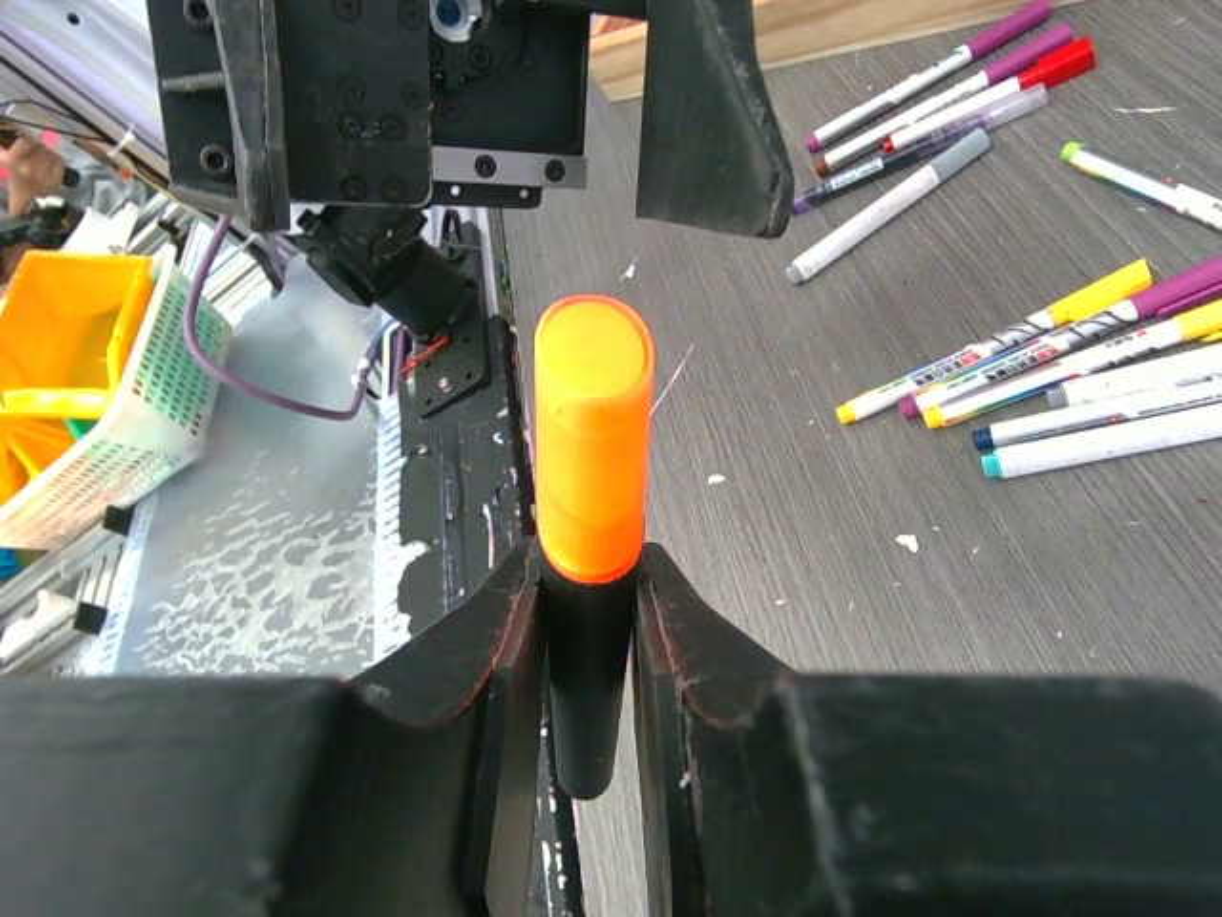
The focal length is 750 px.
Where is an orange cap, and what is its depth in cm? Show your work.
Position in the image: (592, 342)
Edges: (537, 439), (648, 439)
Size in the image = 648 − 537 = 111 px
True size ≈ 1.5 cm
Distance = focal length × true size / size in the image = 750 × 1.5 / 111 = 10.1 cm
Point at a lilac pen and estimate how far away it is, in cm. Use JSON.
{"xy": [829, 128], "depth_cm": 45.7}
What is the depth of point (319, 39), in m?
0.174
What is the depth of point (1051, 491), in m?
0.303
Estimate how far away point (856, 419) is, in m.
0.363
